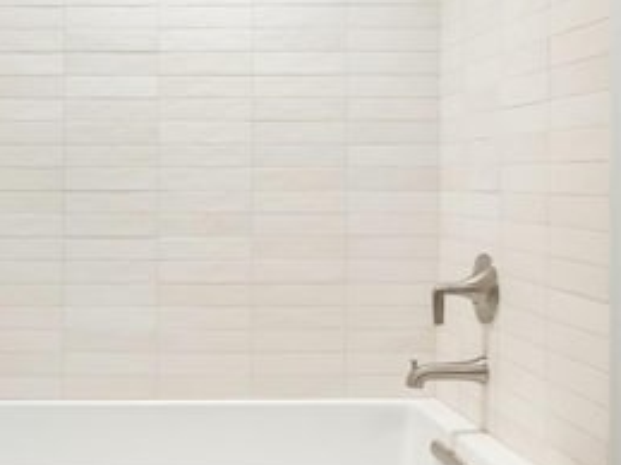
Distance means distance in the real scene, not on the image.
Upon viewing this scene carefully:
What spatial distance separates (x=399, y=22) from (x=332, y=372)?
95 cm

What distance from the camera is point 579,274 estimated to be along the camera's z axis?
224 cm

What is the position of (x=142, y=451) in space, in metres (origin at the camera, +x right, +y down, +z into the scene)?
(-0.44, 0.57, 3.06)

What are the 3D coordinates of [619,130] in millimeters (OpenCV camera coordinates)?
(527, -179, 2095)

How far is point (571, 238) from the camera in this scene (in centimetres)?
227

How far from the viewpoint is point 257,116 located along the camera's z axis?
3109 mm

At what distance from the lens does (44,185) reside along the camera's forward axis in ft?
9.98

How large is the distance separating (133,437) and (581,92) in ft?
4.91

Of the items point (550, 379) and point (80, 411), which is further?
point (80, 411)

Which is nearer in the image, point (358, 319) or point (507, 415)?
point (507, 415)

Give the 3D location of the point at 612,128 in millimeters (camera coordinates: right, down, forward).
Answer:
(516, -183, 2097)

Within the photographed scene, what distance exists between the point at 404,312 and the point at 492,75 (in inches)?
30.2

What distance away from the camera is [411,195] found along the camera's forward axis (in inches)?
126

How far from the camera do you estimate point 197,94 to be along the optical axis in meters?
3.08

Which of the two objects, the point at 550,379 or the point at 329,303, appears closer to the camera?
the point at 550,379

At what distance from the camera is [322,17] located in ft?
10.2

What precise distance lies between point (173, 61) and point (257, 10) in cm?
26

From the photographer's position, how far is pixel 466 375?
274 centimetres

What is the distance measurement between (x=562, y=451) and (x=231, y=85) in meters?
1.29

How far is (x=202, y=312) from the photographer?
10.3ft

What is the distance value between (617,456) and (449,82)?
1.23 m
